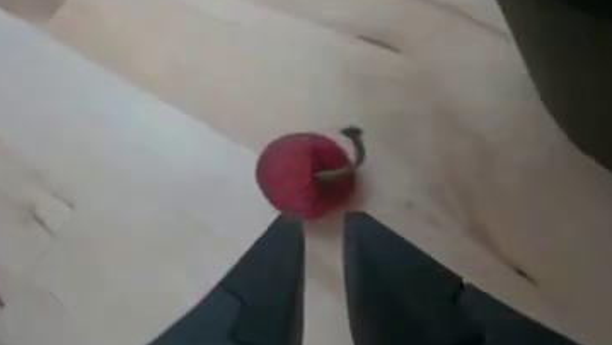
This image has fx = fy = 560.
(1) Is the thin stem on the gripper's line, within 3 cm?
Solution: Yes
(2) Specify the displacement of the fingertips to the strawberry located at (307, 169), resolved along the gripper's left-right, up-down and forward-back axes.
Solution: Left: 0.1 cm, up: 0.2 cm and forward: 2.7 cm
(3) After going 5.6 cm forward, am I still short of the thin stem?
Solution: No
